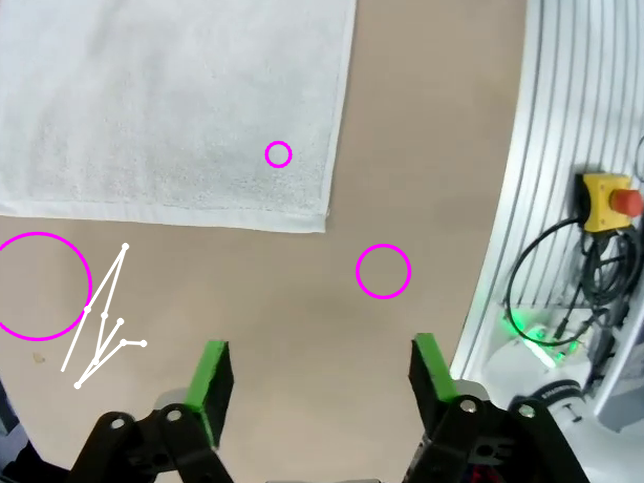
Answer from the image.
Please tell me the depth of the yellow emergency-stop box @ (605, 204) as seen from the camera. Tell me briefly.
Roughly 41.9 centimeters from the viewpoint.
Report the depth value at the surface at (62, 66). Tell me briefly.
About 25.9 centimeters from the camera.
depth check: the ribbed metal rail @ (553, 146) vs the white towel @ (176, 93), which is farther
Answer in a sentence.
It's the ribbed metal rail.
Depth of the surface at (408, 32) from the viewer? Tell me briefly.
Around 27.3 centimeters.
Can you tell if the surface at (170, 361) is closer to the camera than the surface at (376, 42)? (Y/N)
N
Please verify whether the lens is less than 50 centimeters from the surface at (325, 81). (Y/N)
Y
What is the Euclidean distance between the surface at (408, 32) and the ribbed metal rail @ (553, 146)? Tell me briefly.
Straight line: 31.3 centimeters.
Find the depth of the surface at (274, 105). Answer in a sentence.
The depth is 29.0 centimeters.
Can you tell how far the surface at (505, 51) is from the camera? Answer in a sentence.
Its depth is about 27.9 centimeters.
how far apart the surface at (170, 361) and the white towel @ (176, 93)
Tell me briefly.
approx 27.0 centimeters
